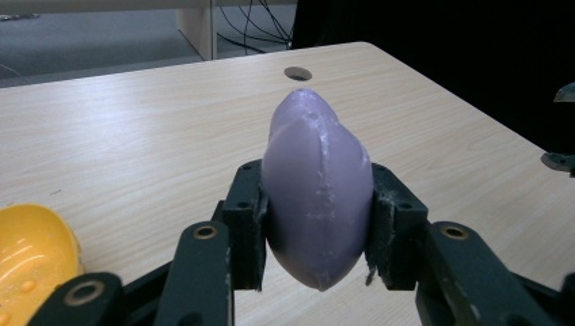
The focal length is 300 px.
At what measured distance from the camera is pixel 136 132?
35.3 centimetres

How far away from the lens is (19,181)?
0.280 m

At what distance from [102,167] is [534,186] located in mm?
537

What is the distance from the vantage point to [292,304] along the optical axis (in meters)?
0.235

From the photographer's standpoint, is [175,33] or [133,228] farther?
[175,33]

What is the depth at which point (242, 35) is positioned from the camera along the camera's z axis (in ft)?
7.800

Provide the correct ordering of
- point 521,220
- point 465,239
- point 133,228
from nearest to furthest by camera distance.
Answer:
point 465,239 < point 133,228 < point 521,220

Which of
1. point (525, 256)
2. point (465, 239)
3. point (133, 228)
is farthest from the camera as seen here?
point (525, 256)

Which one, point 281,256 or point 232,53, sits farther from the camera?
point 232,53

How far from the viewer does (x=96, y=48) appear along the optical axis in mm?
2068

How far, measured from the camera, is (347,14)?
4.822 ft

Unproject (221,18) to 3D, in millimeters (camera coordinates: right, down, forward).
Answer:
(-578, -1268, 2568)

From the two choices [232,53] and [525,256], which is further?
[232,53]

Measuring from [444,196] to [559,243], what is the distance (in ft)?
0.422

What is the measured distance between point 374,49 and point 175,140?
514 millimetres

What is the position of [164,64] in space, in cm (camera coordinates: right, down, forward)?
(-85.7, -68.8, 204.4)

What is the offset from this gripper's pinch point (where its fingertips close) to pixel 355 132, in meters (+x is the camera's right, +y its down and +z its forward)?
(0.088, -0.051, 0.307)

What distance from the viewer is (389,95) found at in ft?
1.703

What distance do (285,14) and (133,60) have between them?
1.402m

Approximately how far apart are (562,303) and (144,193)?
0.304 m

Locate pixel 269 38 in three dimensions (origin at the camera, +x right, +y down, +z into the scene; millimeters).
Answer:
(-151, -1017, 2403)

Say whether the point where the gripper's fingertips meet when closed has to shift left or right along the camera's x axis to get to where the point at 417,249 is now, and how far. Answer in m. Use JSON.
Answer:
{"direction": "right", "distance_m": 0.023}

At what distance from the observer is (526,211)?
1.172ft

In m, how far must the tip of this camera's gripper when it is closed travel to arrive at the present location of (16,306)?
0.209

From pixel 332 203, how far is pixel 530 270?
335mm

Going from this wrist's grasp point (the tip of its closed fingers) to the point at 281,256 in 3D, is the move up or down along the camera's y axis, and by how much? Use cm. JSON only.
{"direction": "down", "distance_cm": 1.9}

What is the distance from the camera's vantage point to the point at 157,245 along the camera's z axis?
254 millimetres
